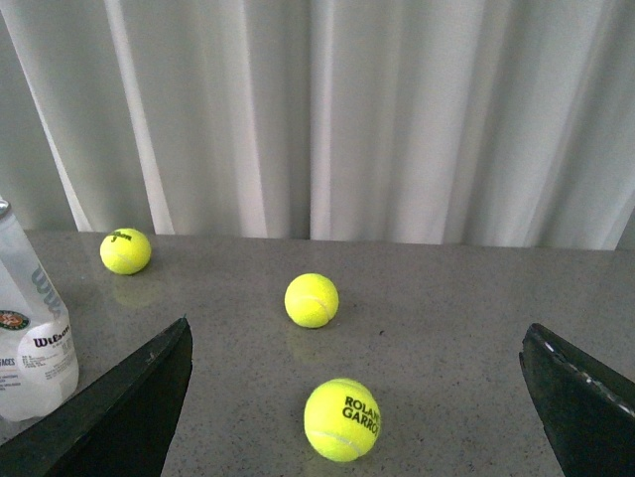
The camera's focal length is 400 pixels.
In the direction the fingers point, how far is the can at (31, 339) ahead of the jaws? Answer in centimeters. Approximately 17.7 cm.
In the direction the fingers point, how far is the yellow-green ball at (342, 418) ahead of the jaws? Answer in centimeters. Approximately 13.0 cm.
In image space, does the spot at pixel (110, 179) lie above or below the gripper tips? The spot at pixel (110, 179) appears above the gripper tips in the picture.
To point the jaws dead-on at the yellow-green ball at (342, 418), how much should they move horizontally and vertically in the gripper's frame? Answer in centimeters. Shift 1.2 cm right and 21.4 cm down.
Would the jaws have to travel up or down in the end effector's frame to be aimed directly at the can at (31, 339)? Move the gripper down.
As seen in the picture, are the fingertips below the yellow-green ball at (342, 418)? No.
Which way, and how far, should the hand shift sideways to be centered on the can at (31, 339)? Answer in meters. Close to 0.259 m left.
